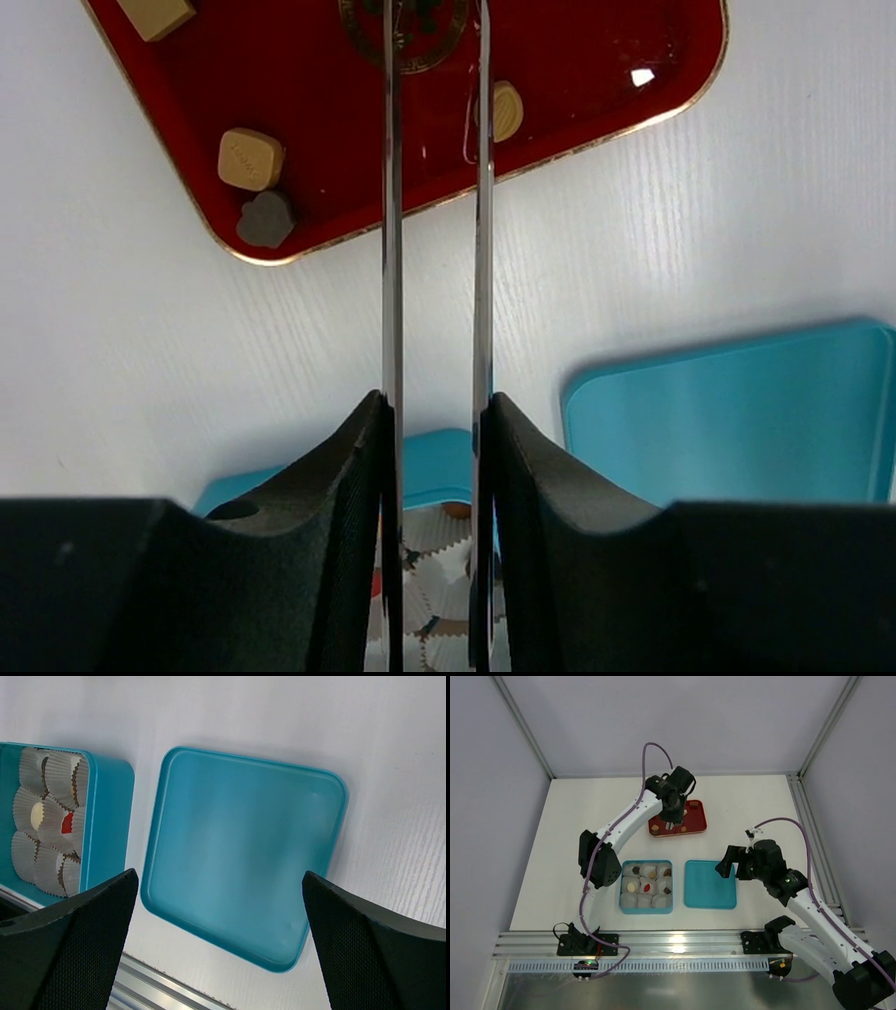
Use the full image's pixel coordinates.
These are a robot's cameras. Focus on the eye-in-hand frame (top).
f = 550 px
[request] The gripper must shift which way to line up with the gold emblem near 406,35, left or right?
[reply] left
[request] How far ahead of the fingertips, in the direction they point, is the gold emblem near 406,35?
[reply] roughly 17.1 centimetres
